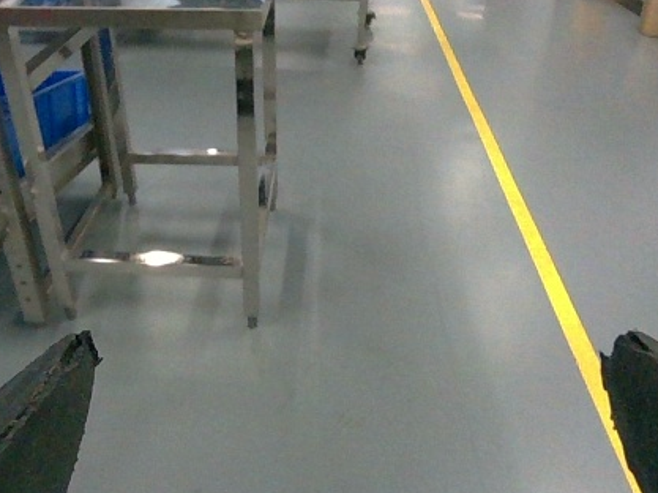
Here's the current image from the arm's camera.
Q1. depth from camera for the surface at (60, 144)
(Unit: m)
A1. 1.804

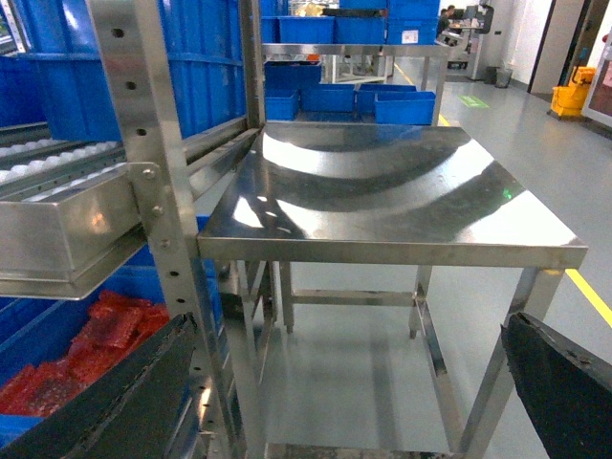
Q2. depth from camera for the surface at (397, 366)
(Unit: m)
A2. 1.325

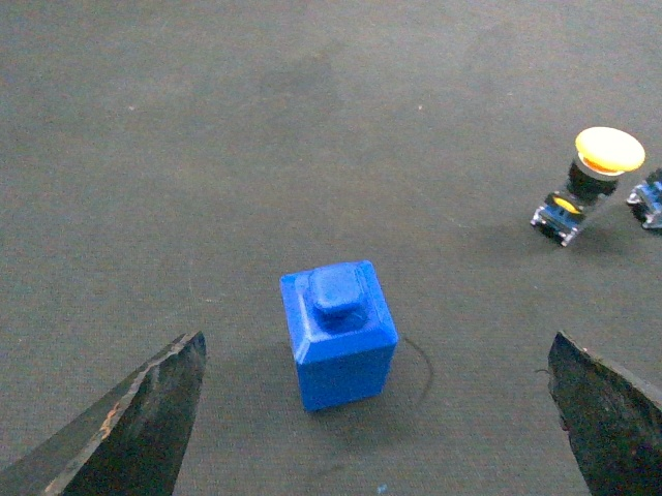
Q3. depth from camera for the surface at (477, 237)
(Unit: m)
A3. 0.311

